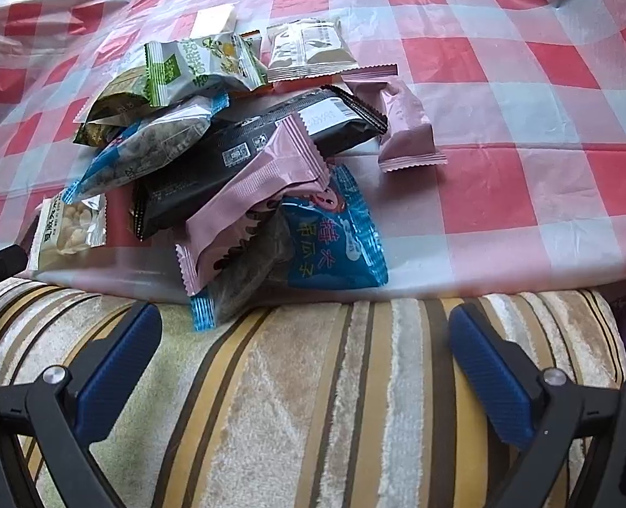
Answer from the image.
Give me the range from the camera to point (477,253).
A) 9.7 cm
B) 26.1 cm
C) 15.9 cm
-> C
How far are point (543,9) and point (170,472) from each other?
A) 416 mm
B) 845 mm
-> A
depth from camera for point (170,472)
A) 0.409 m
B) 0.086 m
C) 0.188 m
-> B
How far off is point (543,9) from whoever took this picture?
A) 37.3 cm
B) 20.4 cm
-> B
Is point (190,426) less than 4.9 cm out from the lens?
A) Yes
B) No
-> B
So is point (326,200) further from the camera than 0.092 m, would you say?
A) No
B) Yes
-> B
